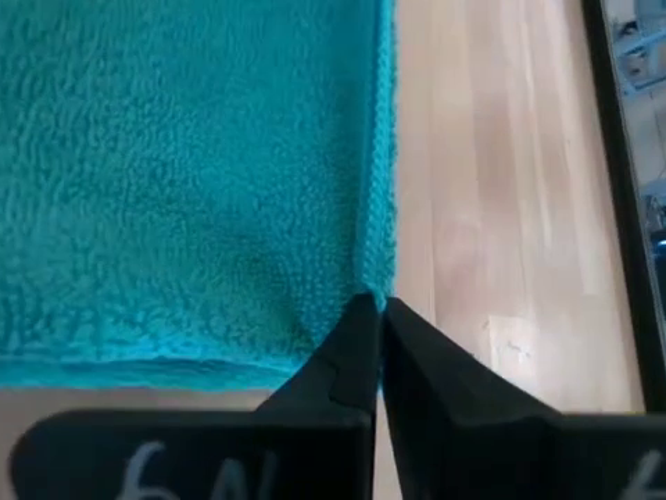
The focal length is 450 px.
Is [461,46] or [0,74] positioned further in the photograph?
[461,46]

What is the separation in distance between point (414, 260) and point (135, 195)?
0.417 ft

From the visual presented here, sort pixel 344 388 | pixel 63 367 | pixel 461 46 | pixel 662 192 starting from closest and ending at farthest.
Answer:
pixel 344 388 → pixel 63 367 → pixel 461 46 → pixel 662 192

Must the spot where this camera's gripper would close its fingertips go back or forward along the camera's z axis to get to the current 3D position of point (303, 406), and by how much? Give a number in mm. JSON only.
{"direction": "back", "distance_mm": 50}

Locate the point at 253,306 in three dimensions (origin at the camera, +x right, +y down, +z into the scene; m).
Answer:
(-0.022, 0.016, 0.127)

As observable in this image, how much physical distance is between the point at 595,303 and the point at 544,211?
96 millimetres

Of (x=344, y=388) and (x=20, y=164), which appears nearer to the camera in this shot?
(x=344, y=388)

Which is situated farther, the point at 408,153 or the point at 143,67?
the point at 408,153

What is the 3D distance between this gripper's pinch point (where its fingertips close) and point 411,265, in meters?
0.101

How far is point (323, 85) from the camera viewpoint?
15.3cm

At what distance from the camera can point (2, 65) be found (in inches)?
4.41

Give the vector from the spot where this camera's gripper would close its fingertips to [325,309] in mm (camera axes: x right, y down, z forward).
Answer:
(-13, -2, 19)

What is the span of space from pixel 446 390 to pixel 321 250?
7.6 centimetres

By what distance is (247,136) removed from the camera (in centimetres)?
14.2

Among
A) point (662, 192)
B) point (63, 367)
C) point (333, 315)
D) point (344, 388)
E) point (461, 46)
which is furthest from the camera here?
point (662, 192)

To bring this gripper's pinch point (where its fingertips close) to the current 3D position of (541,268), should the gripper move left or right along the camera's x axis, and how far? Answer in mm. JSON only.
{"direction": "right", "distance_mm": 127}

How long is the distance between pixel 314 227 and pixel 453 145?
14.3 centimetres

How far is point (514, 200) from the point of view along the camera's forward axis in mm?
288

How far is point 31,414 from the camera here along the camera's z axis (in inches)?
4.14

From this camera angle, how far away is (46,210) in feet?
0.364

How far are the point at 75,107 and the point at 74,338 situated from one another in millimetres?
61

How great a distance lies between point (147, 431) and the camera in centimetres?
3.4

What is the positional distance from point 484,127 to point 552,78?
151mm

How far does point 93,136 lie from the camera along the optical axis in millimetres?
121

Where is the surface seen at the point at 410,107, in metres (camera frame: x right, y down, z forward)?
(0.039, -0.072, 0.229)

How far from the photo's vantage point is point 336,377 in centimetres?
6.6

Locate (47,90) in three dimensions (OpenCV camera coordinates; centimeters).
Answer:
(-7.4, -4.1, 11.7)
